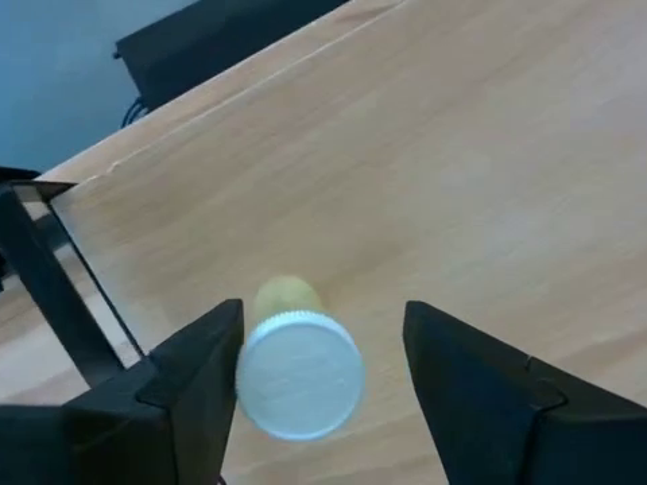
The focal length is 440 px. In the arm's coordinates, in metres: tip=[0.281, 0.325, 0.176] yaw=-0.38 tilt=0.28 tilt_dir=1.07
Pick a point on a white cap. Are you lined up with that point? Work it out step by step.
White cap: pixel (299, 371)
Spot straight below the gripper: (333, 322)
Error right in the image ≈ -0.009 m
Error up in the image ≈ -0.006 m
Image right, in the arm's axes = (cos(yaw), sin(yaw)) = (cos(-0.38), sin(-0.38)) = (0.929, -0.371)
Image up, in the arm's axes = (-sin(yaw), cos(yaw)) = (0.371, 0.929)
Move = error right × image right + error up × image up = -0.009 × (0.929, -0.371) + (-0.006) × (0.371, 0.929) = (-0.011, -0.002) m
New position = tip + move = (0.281, 0.325) + (-0.011, -0.002) = (0.270, 0.323) m
Length of the move = √((-0.011)² + (-0.002)²) = 0.011 m
Lined up (within 0.02 m)? 0.011 < 0.02, so yes
